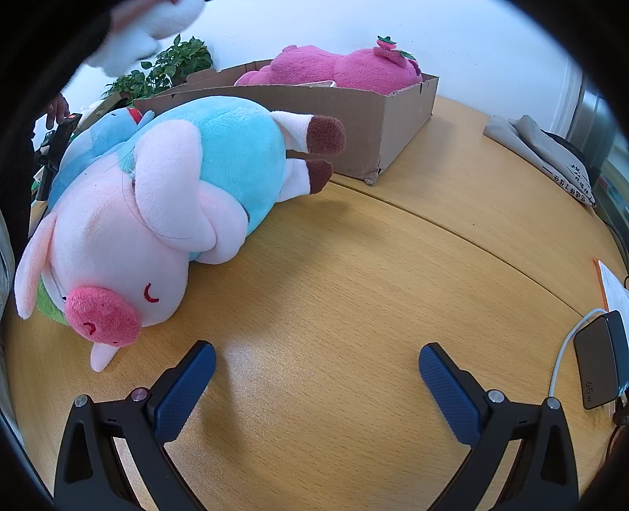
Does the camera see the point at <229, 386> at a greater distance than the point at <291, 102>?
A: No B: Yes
A
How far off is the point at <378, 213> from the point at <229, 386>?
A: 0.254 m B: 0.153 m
B
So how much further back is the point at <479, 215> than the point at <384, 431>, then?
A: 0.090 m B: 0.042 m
A
